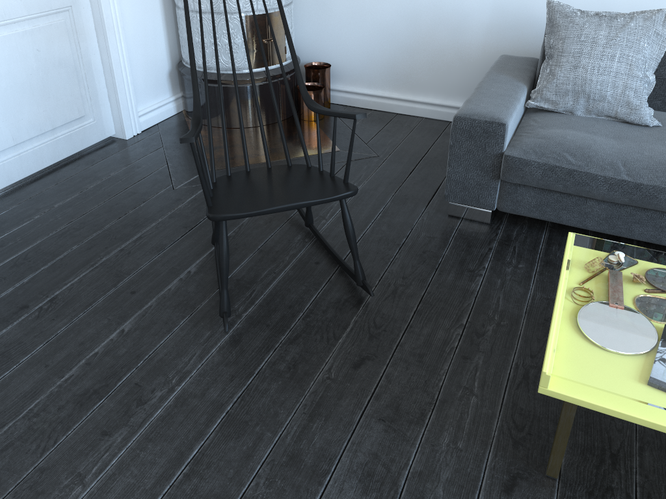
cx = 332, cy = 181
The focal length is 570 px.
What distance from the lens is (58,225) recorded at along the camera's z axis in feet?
8.19

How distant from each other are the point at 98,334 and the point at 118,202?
91cm

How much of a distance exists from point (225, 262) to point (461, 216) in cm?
113

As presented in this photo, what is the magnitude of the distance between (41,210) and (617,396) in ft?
7.87

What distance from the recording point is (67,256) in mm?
2281

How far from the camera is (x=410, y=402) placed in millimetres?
1635

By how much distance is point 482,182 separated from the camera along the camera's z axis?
2.39 meters

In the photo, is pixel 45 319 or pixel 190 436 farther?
pixel 45 319

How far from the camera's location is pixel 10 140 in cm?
274

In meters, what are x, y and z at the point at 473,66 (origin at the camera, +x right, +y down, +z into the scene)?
(0.83, -0.68, 3.37)

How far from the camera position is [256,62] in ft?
11.0

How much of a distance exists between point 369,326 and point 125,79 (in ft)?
6.97

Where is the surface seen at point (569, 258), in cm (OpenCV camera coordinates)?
(469, 154, 1136)

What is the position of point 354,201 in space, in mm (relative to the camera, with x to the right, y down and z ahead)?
(102, 95, 2670)

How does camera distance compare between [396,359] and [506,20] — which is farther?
[506,20]

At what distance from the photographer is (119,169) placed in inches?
117

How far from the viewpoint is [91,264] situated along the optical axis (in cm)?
224

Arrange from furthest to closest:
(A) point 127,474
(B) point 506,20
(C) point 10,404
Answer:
(B) point 506,20
(C) point 10,404
(A) point 127,474

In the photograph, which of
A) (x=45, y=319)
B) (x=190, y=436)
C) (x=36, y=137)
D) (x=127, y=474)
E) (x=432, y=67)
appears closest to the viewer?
(x=127, y=474)

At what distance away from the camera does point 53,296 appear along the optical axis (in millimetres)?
2063

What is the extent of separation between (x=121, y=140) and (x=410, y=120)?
5.70ft

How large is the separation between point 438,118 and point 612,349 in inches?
338

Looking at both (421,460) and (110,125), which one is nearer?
(421,460)
